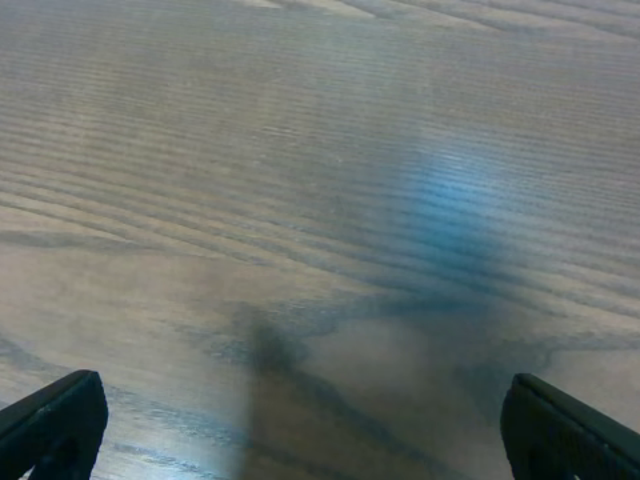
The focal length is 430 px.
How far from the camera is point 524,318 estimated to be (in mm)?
190

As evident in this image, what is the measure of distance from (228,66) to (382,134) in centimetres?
10.3

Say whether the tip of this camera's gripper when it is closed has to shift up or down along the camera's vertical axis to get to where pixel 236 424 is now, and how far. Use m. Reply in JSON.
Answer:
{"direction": "down", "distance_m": 0.040}

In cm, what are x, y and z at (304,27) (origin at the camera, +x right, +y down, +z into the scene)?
(-1.0, -13.4, 27.2)

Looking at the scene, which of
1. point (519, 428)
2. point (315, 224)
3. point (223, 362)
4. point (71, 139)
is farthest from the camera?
point (71, 139)

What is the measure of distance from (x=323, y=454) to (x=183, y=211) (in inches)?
5.06

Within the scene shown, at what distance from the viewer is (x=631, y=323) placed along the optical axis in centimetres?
18.9

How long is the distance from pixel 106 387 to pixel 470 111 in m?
0.226

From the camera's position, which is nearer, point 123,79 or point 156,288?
point 156,288

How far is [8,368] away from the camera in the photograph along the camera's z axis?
180 millimetres

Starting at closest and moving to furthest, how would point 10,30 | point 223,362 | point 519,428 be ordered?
point 519,428 < point 223,362 < point 10,30

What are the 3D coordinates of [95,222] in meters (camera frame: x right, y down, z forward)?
(-0.113, -0.009, 0.211)

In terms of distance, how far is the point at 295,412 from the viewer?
17.3 cm

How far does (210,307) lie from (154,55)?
6.67 inches

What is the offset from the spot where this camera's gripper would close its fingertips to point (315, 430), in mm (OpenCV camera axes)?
(4, 41, 75)

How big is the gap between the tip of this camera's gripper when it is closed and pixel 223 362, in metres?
0.095

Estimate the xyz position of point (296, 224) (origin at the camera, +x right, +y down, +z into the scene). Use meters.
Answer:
(-0.012, -0.007, 0.210)

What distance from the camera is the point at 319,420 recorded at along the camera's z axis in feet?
0.563

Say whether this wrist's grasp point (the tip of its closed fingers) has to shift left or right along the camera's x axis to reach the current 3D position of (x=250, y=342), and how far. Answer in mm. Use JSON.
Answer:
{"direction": "left", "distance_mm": 25}

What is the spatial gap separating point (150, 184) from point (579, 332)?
0.212m

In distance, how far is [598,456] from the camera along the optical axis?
67 millimetres

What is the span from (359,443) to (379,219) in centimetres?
10.0

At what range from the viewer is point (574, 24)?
270 millimetres

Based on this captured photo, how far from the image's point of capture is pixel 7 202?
0.712ft

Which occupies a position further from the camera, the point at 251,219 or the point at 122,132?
the point at 122,132

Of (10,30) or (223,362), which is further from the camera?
(10,30)

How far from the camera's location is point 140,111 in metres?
0.243
